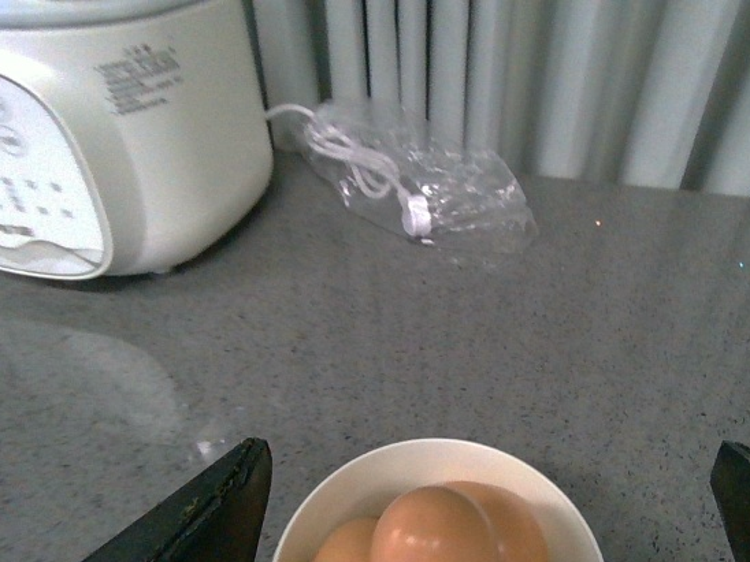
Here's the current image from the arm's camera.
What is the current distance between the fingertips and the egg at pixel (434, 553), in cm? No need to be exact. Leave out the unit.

7

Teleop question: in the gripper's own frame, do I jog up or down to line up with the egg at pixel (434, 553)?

down

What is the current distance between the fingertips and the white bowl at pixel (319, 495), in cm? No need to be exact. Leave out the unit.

13

